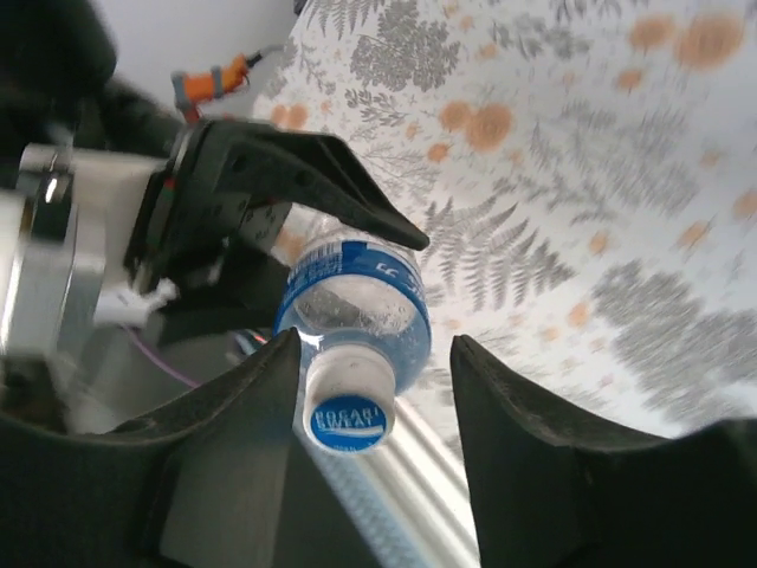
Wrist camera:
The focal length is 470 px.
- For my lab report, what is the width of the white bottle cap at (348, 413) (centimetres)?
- 2.8 centimetres.
